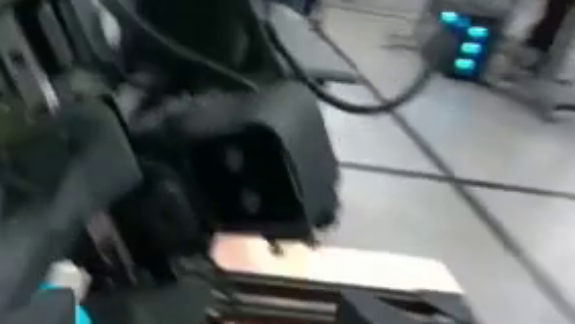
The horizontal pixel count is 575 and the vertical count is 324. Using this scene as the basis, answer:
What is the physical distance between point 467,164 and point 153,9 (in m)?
3.73

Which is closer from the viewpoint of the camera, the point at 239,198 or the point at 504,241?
the point at 239,198

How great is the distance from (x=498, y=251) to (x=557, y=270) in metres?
0.24

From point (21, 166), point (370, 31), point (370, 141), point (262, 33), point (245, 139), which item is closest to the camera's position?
point (21, 166)

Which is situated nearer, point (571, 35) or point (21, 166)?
point (21, 166)

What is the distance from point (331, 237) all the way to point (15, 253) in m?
2.64

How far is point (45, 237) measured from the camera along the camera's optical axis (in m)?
0.19

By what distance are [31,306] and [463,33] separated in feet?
17.87

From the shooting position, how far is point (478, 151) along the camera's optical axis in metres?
4.12

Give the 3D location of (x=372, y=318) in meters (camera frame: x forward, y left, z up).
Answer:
(0.094, -0.011, -0.022)

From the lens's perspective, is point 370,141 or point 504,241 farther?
point 370,141

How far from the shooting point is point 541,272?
299.6cm

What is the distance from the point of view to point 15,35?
0.22 m

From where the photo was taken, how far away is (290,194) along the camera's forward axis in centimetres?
25.0

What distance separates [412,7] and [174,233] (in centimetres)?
624.3

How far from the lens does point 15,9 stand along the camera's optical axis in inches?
8.66

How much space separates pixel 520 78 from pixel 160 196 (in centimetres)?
541.8

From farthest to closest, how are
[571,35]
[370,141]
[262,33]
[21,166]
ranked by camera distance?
1. [571,35]
2. [370,141]
3. [262,33]
4. [21,166]

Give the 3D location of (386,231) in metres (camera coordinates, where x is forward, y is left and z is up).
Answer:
(2.971, -0.403, -0.300)

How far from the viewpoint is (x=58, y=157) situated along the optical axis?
212 millimetres

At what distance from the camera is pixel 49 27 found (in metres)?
0.23

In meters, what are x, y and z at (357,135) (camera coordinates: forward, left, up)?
(3.905, -0.369, 0.144)

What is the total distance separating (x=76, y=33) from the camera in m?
0.23
